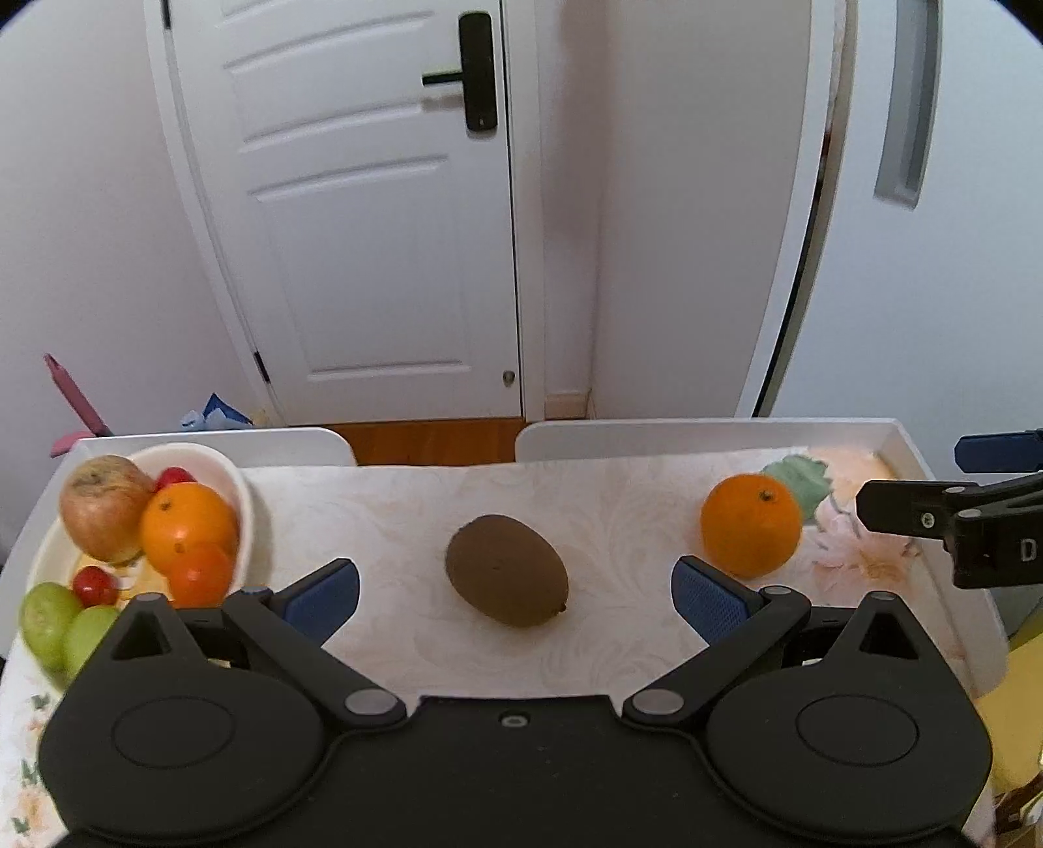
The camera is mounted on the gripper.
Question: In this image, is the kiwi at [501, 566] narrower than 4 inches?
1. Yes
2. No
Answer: 1

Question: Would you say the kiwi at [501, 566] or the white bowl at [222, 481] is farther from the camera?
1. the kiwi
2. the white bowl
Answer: 2

